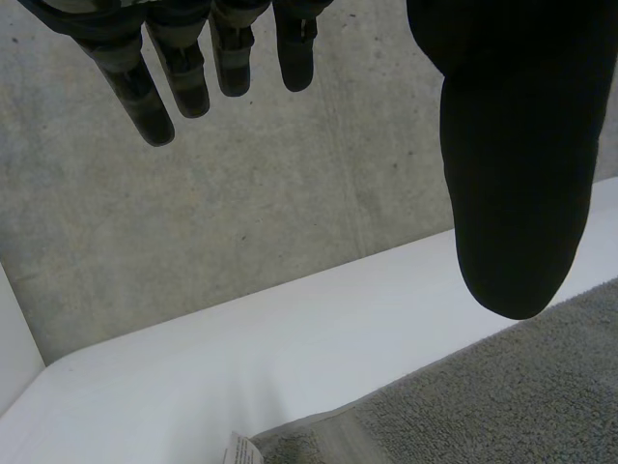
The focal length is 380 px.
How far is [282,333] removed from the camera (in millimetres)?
529

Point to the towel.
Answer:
(502, 396)

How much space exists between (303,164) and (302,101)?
0.357 ft

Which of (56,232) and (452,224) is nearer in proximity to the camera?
(56,232)

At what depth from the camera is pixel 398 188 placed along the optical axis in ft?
2.377

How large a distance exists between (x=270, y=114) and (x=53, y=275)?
1.424ft

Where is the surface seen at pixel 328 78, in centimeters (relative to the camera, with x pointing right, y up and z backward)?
(3.3, 27.4, -66.1)

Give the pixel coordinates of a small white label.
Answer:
[239, 449]

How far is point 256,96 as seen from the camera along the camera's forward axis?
63.3cm

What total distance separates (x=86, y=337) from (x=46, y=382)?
0.096m

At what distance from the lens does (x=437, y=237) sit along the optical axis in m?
0.738

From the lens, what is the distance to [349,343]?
46.8cm

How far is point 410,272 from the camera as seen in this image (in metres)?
0.614

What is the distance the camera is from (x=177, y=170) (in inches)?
24.32

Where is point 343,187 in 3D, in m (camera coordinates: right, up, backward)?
(0.061, 0.088, -0.695)

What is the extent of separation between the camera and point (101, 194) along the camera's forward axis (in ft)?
1.950

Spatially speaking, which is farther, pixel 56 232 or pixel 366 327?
pixel 56 232

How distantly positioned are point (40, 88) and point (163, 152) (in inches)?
7.51

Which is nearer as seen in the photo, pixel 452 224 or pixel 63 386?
pixel 63 386
